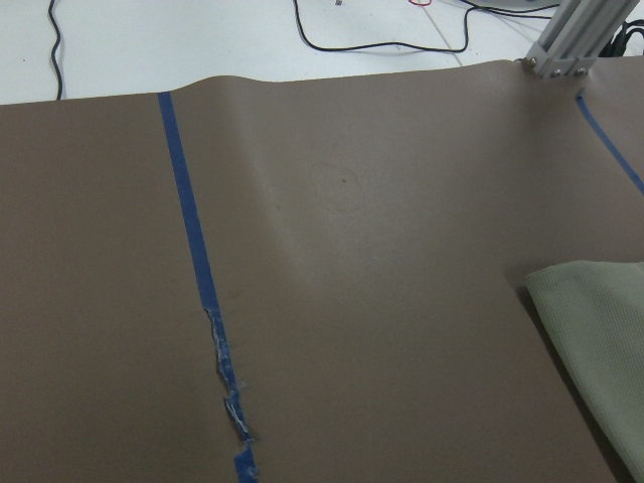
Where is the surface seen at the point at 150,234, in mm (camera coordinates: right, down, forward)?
(-117, -6, 319)

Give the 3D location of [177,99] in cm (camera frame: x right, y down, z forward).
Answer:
(-11.9, -11.9, 38.5)

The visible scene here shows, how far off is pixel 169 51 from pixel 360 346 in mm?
450

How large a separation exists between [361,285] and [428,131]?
6.75 inches

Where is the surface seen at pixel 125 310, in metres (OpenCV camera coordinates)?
(-0.122, 0.041, 0.289)

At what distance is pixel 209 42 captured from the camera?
587 mm

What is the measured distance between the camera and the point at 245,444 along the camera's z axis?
0.859 ft

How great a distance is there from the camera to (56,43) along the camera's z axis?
21.20 inches

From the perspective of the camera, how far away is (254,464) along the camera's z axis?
257mm

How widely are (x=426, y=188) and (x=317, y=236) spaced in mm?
105

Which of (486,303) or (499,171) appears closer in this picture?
(486,303)

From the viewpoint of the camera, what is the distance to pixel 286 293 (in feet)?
1.027

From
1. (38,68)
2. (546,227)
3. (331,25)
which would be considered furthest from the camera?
(331,25)

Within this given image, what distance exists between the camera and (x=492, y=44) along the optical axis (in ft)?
2.281

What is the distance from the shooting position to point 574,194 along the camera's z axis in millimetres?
407

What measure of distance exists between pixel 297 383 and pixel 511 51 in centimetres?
62.8

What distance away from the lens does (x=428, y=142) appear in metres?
0.410

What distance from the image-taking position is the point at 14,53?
1.707 ft

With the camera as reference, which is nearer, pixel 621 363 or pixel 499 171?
pixel 621 363

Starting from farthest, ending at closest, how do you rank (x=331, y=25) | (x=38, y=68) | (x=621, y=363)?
(x=331, y=25) → (x=38, y=68) → (x=621, y=363)

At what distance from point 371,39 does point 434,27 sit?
111 millimetres

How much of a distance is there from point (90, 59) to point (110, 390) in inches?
16.81

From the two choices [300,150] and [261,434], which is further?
[300,150]
